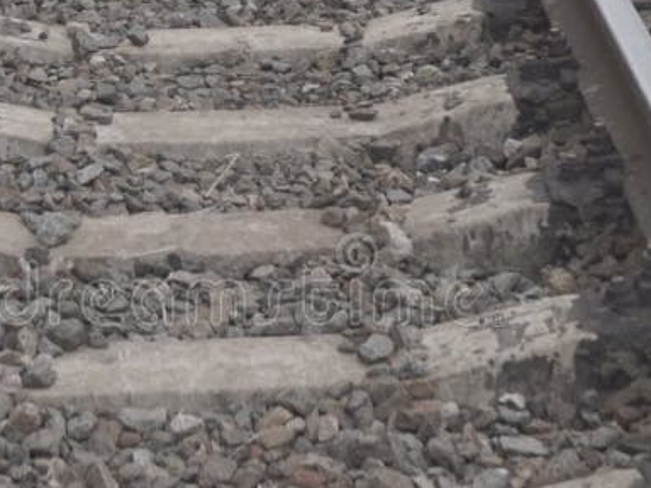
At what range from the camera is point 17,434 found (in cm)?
285

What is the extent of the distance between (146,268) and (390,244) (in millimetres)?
560

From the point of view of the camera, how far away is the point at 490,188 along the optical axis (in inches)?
140

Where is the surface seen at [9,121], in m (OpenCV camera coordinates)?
(-0.82, -0.32, 3.89)

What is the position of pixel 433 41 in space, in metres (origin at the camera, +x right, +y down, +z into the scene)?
(0.31, -0.59, 4.43)

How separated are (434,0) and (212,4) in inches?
27.5

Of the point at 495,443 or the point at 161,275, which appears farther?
the point at 161,275

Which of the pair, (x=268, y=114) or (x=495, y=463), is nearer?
(x=495, y=463)

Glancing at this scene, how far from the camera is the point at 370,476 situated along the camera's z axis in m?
2.72

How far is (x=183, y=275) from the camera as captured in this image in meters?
3.35

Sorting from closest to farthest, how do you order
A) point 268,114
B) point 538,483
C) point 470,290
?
point 538,483 < point 470,290 < point 268,114

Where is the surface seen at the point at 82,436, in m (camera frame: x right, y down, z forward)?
(-0.47, 0.37, 2.87)

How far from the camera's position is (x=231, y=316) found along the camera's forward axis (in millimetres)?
3247

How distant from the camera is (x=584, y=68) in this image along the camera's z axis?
3.88m

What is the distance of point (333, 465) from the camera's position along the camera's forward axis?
2.78 m

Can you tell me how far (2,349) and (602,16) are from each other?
69.4 inches

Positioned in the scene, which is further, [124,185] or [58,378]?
[124,185]

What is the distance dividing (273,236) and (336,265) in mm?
172

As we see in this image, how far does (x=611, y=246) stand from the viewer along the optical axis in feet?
10.9

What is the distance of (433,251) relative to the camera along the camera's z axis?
345 centimetres

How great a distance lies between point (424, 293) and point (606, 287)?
43 centimetres

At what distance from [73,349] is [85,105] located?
3.70 ft

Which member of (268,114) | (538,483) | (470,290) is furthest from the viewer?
(268,114)
